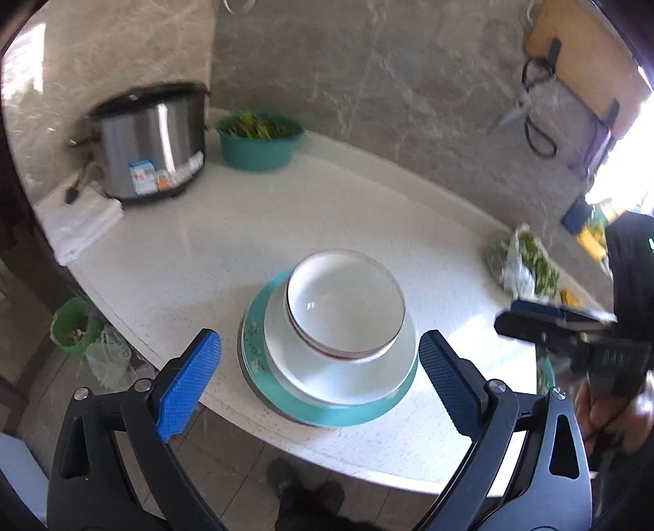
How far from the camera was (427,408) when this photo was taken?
255 mm

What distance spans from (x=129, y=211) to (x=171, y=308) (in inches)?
9.34

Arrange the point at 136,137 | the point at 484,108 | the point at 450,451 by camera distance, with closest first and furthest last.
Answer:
the point at 450,451 < the point at 136,137 < the point at 484,108

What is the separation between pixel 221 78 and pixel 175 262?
0.555 m

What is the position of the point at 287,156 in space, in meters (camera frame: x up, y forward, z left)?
(0.220, 0.500, 0.068)

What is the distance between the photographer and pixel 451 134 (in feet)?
1.432

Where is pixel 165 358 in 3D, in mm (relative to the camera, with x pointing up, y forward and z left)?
(-110, 234, 176)

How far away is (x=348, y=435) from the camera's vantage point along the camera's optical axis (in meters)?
0.224

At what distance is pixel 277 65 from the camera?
46.7cm

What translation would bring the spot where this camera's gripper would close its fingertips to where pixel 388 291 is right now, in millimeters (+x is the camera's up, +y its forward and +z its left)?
(7, 101, -65)

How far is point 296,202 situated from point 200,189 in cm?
19.0

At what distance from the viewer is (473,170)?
463 mm

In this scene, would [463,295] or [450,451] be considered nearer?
[450,451]

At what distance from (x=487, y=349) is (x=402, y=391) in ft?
0.675

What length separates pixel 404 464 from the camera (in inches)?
8.06

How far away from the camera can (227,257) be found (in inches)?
13.72

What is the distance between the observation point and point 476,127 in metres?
0.399

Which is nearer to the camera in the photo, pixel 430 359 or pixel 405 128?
pixel 430 359

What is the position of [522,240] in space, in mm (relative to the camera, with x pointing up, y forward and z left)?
(47, 432, -453)

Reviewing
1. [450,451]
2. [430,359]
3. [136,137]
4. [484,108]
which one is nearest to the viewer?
[430,359]

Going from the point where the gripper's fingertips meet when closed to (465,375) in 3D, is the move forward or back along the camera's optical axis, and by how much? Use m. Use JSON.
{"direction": "back", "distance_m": 0.058}

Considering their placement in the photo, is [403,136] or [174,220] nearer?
[174,220]

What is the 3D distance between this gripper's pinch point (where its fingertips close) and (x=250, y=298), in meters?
0.203

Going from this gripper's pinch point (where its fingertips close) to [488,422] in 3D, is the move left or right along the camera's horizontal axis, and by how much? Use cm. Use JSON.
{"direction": "right", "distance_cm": 4.9}

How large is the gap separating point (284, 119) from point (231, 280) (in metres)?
0.423

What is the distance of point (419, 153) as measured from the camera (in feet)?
1.629
